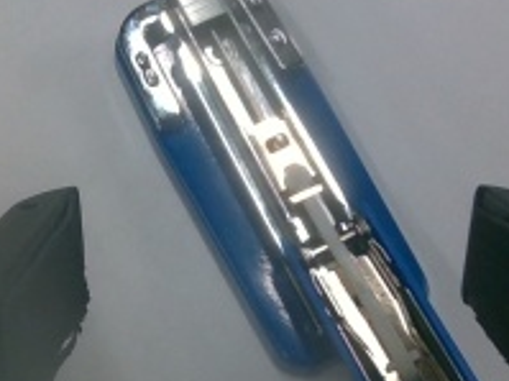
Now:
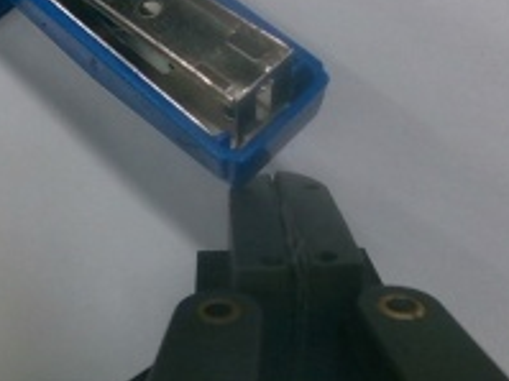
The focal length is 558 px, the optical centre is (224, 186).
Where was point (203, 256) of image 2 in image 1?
out of view
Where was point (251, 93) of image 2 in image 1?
out of view
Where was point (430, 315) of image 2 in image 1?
on the gripper
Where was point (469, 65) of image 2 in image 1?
out of view
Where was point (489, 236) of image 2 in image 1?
out of view
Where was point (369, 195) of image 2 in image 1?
out of view
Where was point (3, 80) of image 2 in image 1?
out of view
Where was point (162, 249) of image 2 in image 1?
out of view
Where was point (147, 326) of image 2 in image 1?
out of view
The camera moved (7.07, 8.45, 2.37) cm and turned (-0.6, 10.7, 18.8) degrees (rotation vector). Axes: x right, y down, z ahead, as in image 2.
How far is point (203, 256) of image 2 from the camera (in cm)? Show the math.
In image 1: out of view, so can't triangulate
Depth ~ 8.7 cm
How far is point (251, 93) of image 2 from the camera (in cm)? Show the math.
In image 1: out of view, so can't triangulate
Depth ~ 8.6 cm
